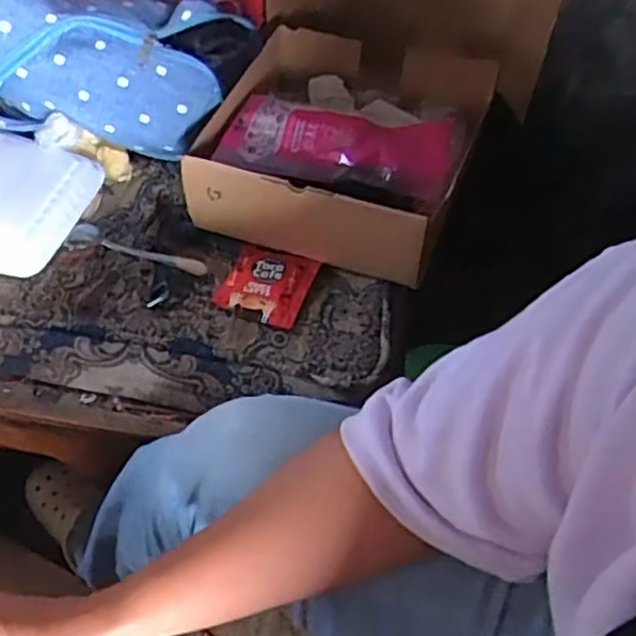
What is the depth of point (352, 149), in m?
0.739
